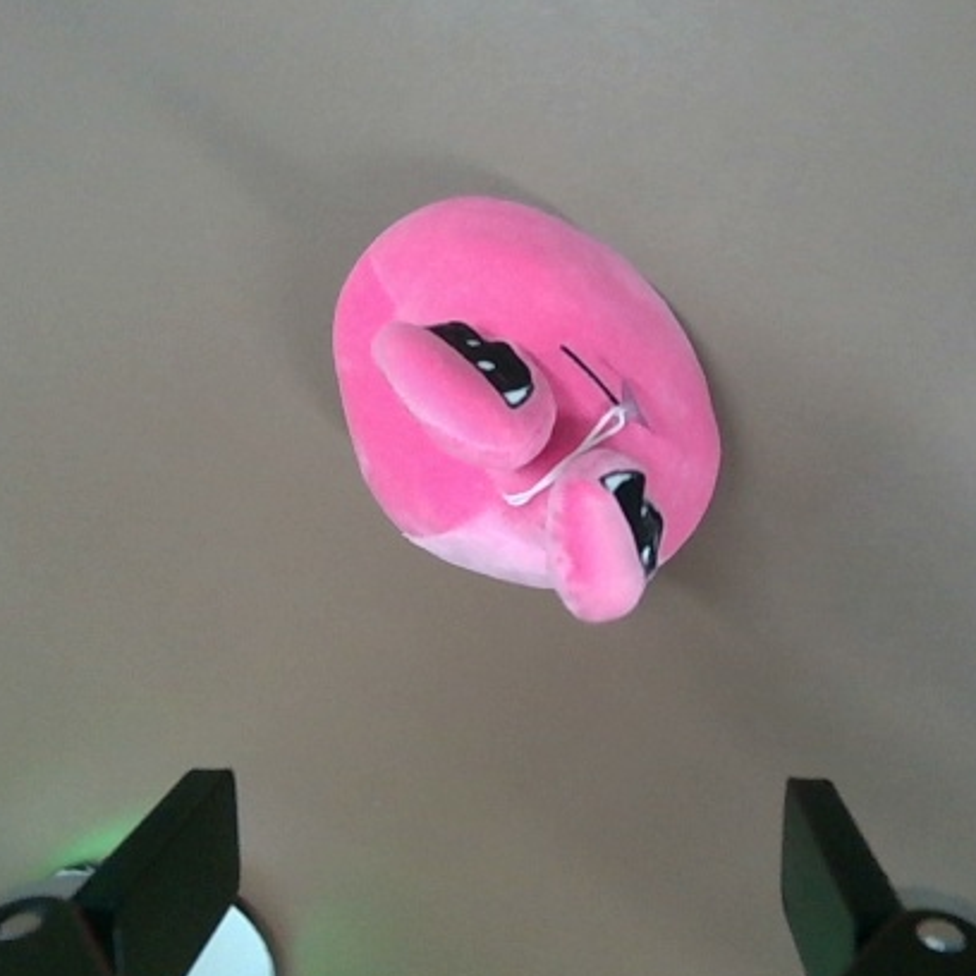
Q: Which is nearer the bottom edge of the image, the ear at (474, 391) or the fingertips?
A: The fingertips are closer to the bottom edge than the ear at (474, 391).
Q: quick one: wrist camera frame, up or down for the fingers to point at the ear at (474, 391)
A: Go up.
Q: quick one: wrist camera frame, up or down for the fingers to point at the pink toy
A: Go up.
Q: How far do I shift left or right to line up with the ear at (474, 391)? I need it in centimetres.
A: My estimate is 1.8 cm left.
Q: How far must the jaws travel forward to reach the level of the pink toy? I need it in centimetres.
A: 13.8 cm ahead.
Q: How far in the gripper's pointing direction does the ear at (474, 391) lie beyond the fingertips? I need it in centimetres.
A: 12.4 cm along the approach axis.
